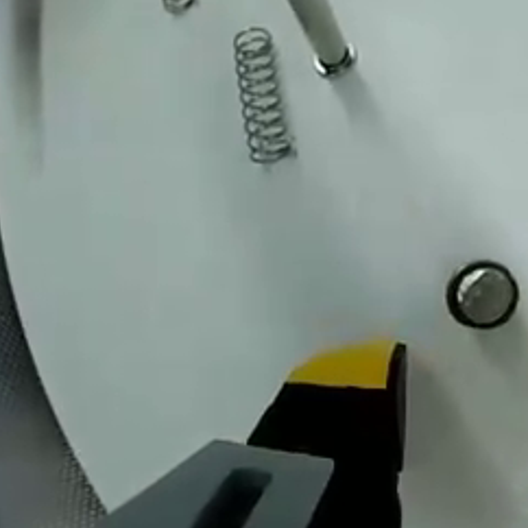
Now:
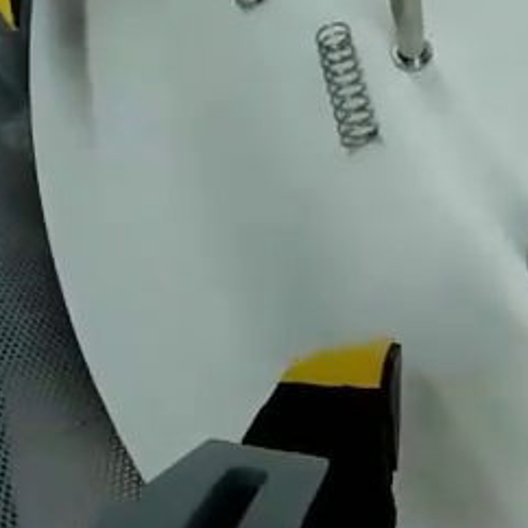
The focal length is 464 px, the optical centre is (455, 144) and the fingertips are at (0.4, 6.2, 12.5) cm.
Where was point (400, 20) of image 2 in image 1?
[309, 26]
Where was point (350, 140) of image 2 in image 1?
[262, 156]
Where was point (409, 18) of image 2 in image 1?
[318, 24]
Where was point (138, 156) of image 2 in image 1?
[78, 167]
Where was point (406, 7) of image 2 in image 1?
[312, 13]
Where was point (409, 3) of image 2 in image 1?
[313, 8]
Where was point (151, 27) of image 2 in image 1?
[97, 31]
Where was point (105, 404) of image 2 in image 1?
[54, 412]
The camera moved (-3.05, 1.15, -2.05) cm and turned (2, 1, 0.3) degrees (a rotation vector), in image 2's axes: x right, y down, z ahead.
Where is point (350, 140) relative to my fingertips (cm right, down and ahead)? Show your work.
Same point in image 1: (262, 156)
Lens distortion: too large to triangulate
Depth: about 17.4 cm
Right of the camera = (x - centre x) * depth / focal length = (350 - 455) * 17.4 / 464 = -3.9 cm
Down from the camera = (y - centre y) * depth / focal length = (140 - 144) * 17.4 / 464 = -0.1 cm
Offset = (right, down, depth) - fingertips = (-3.9, -0.1, 17.4) - (0.4, 6.2, 12.5) = (-4.3, -6.3, 4.9) cm
Between the fingers? no
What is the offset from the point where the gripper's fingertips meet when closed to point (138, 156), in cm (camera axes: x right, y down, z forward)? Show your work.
Same point in image 1: (78, 167)
Lens distortion: too large to triangulate
Depth: about 17.3 cm
Right of the camera: about -14.2 cm
Down from the camera: about 0.5 cm
Offset = (right, down, depth) - fingertips = (-14.2, 0.5, 17.3) - (0.4, 6.2, 12.5) = (-14.6, -5.7, 4.8) cm
Between the fingers? no
